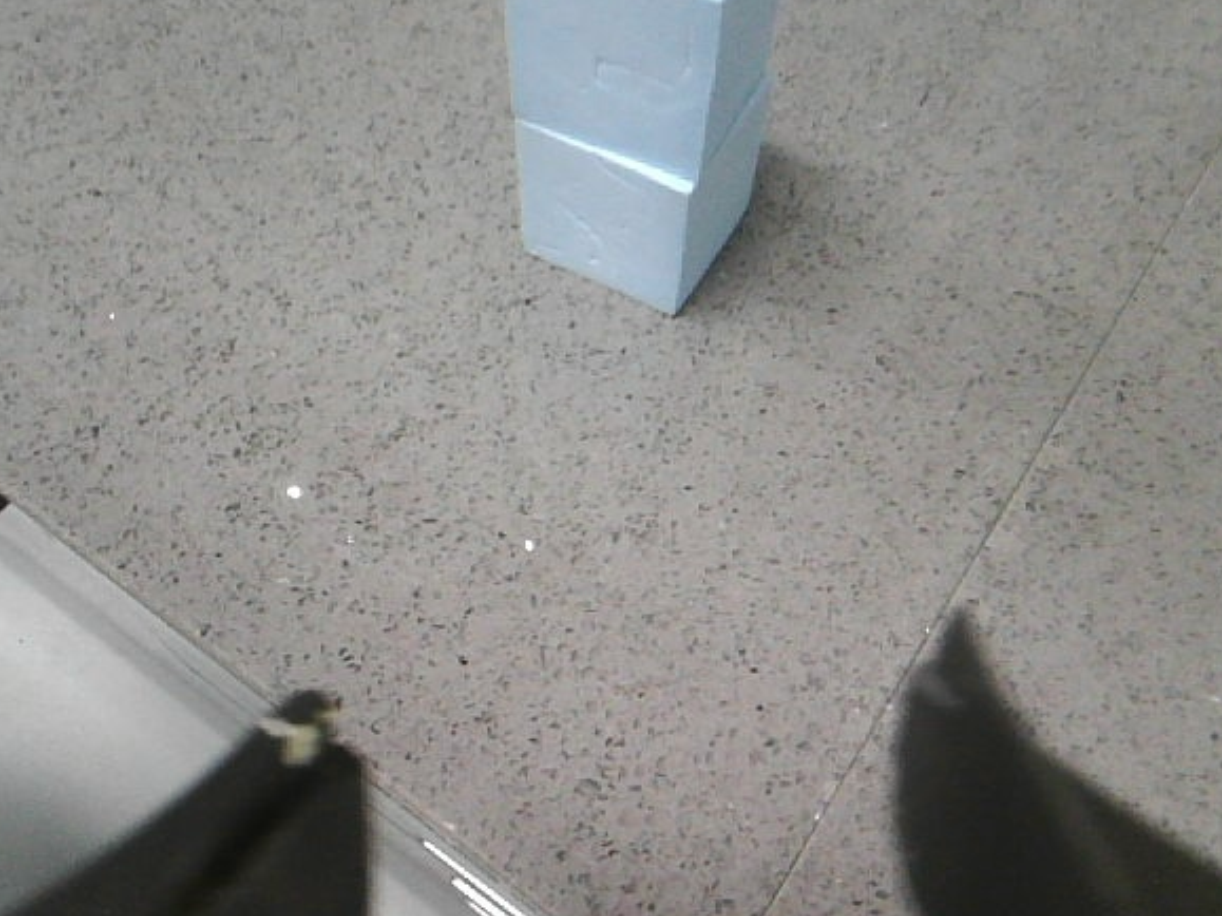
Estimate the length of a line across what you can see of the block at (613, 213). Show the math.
Actual span ≈ 7.7 cm
Opposite edges: (524, 229), (749, 190)
Span in the image = √((749 - 524)² + (229 - 190)²) = 228 px
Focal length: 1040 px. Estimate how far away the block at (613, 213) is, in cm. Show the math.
Depth = focal length × actual span / span in the image = 1040 × 7.7 / 228 = 35.1 cm
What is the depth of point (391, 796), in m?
0.273
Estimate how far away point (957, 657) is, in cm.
29.3
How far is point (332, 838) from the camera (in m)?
0.102
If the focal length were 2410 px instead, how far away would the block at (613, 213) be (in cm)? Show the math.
Depth = focal length × actual span / span in the image = 2410 × 7.7 / 228 = 81.4 cm
